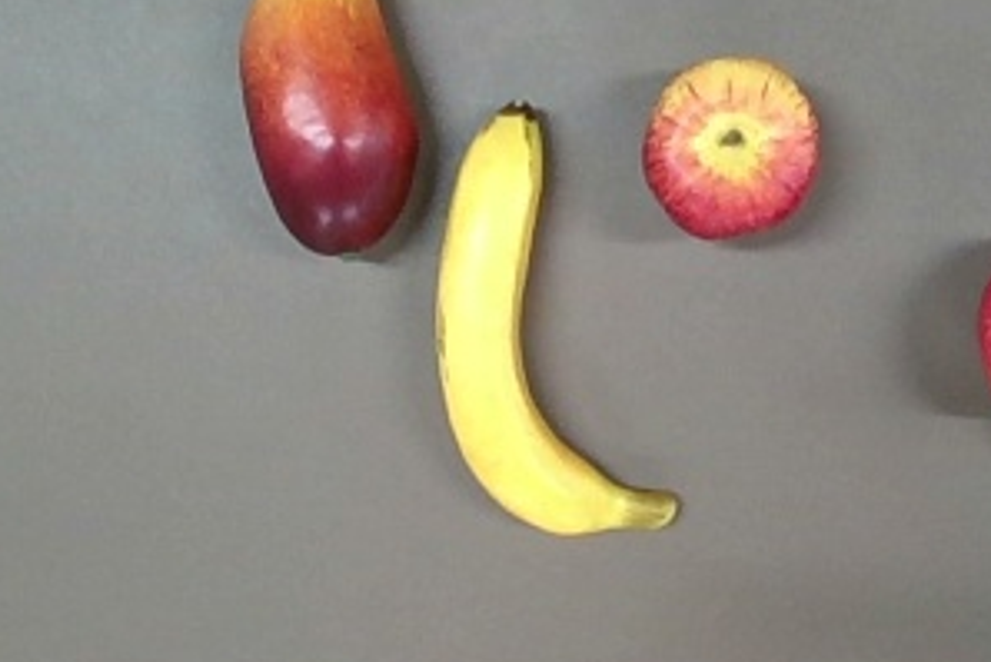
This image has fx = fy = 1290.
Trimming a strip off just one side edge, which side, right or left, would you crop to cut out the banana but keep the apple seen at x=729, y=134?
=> left
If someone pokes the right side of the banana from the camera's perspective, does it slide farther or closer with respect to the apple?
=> farther
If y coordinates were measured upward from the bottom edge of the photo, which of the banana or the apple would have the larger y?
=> the apple
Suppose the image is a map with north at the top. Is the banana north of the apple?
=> no
